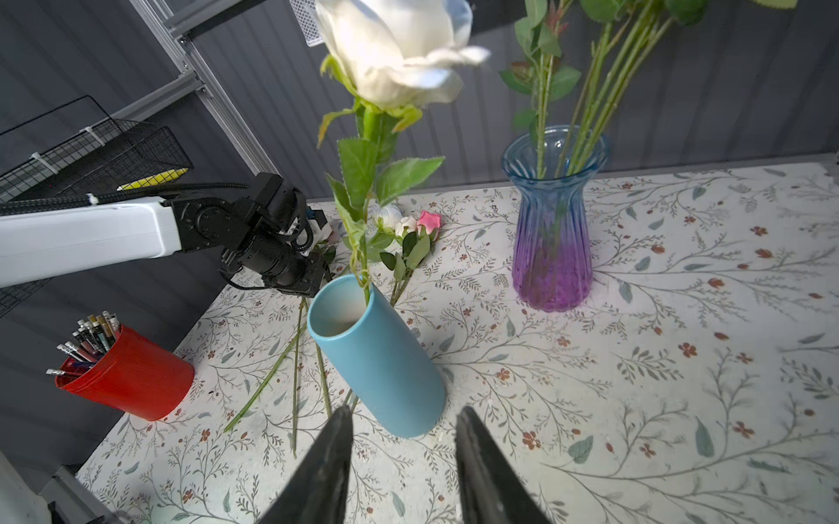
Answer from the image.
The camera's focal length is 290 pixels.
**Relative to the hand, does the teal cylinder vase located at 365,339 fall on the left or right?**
Easy: left.

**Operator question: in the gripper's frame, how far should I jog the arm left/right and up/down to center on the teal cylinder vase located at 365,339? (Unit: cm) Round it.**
It's 3cm left and 9cm down in the gripper's frame.

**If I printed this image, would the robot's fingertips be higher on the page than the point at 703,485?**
Yes.

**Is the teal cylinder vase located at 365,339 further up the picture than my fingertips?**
Yes.

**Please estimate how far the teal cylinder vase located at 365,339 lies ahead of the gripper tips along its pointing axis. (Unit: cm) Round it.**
14cm in the pointing direction.

